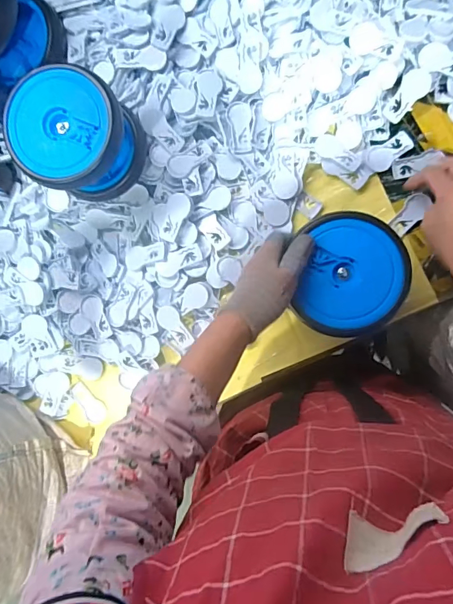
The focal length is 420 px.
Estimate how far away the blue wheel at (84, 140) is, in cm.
51.9
